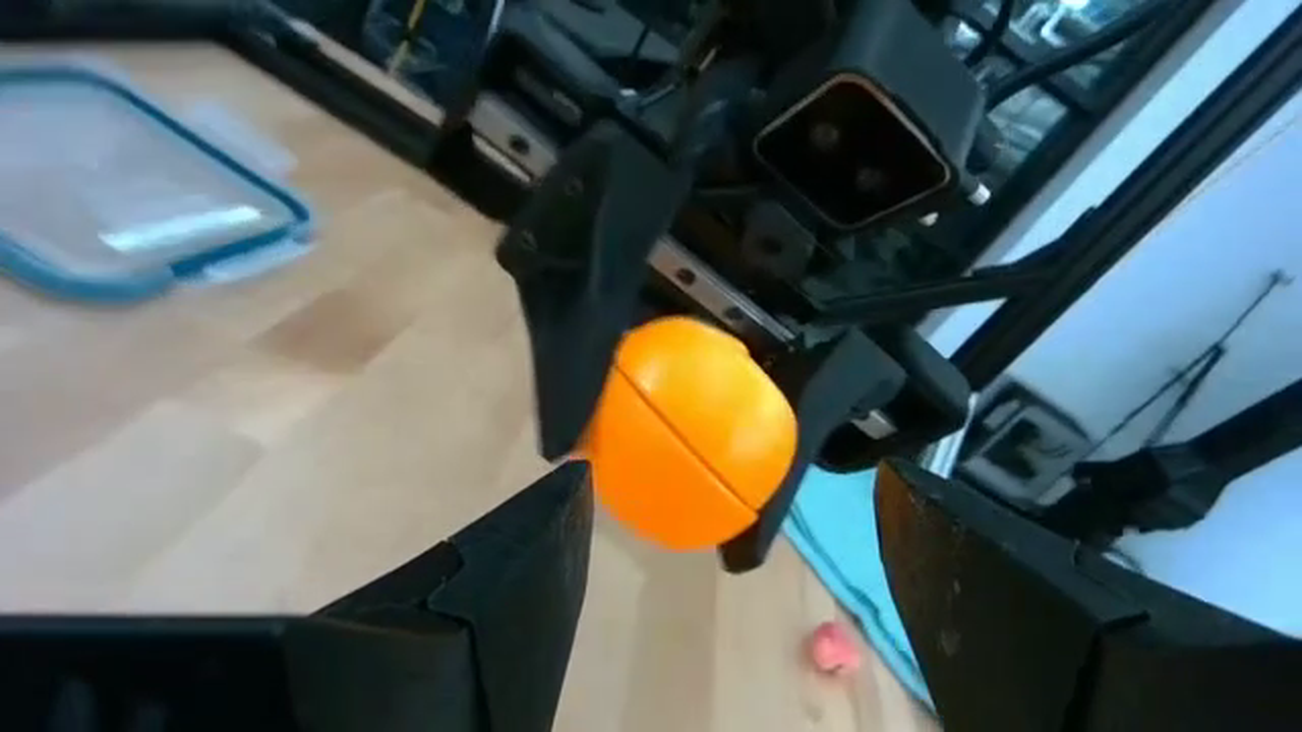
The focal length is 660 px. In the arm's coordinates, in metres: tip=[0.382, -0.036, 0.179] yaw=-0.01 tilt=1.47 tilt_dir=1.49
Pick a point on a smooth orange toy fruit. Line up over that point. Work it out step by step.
Smooth orange toy fruit: pixel (688, 448)
Going straight down, the gripper lands: below the picture
Error right in the picture ≈ 0.005 m
Error up in the picture ≈ 0.033 m
Picture right, in the arm's axes = (cos(yaw), sin(yaw)) = (cos(-0.01), sin(-0.01)) = (1.000, -0.010)
Picture up, in the arm's axes = (-sin(yaw), cos(yaw)) = (0.010, 1.000)
Move = error right * picture right + error up * picture up = 0.005 * (1.000, -0.010) + 0.033 * (0.010, 1.000) = (0.005, 0.033) m
New position = tip + move = (0.382, -0.036) + (0.005, 0.033) = (0.387, -0.003) m
Distance to move = sqrt(0.005^2 + 0.033^2) = 0.033 m
Lined up already (within 0.02 m)? 0.033 >= 0.02, so no
